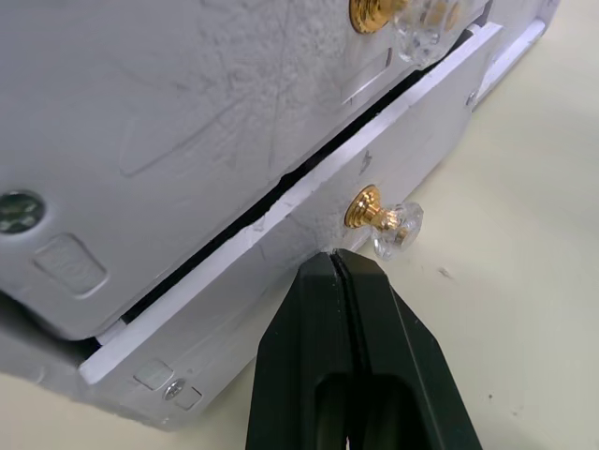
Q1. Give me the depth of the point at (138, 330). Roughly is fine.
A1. 7 cm

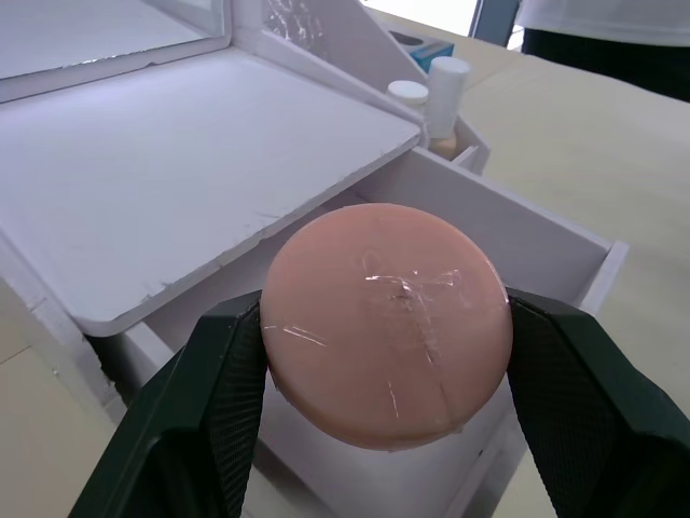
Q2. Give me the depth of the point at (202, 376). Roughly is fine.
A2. 7 cm

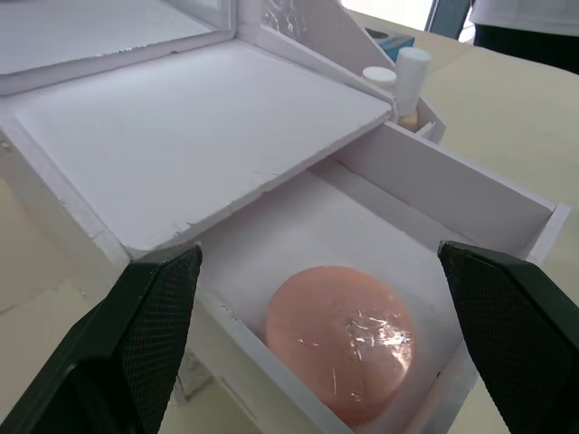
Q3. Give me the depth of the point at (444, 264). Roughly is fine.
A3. 10 cm

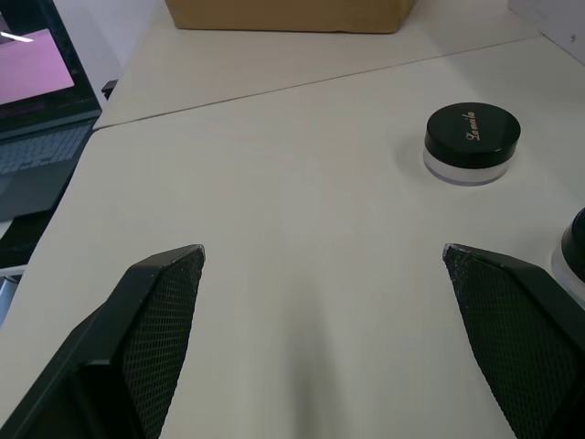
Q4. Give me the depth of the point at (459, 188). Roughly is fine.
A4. 21 cm

